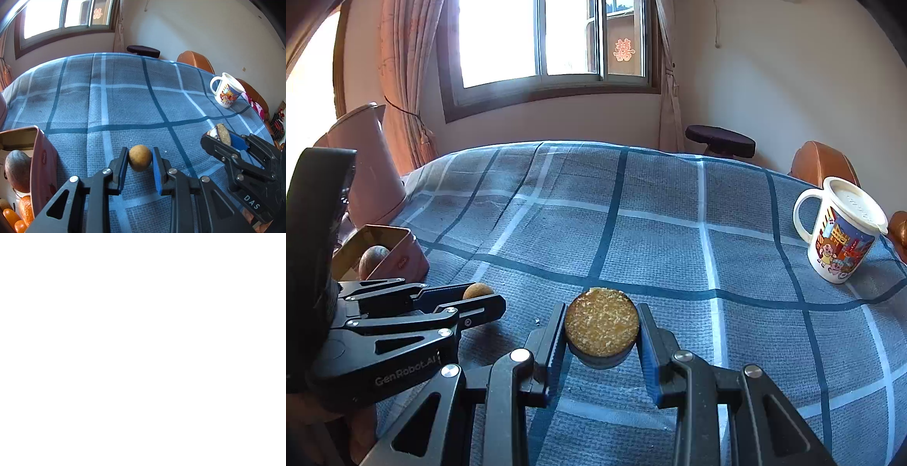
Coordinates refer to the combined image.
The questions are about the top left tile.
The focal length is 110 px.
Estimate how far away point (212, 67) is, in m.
0.984
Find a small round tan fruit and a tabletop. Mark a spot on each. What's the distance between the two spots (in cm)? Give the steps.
Small round tan fruit: pixel (139, 157), depth: about 10.4 cm
Tabletop: pixel (125, 100), depth: about 20.3 cm
Offset in the image plane: about 8.1 cm
Depth offset = 20.3 - 10.4 = 9.9 cm
Total distance = sqrt(offset in the image plane^2 + depth offset^2) = sqrt(8.1^2 + 9.9^2) = 12.8 cm
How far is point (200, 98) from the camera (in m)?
0.278
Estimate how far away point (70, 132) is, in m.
0.139
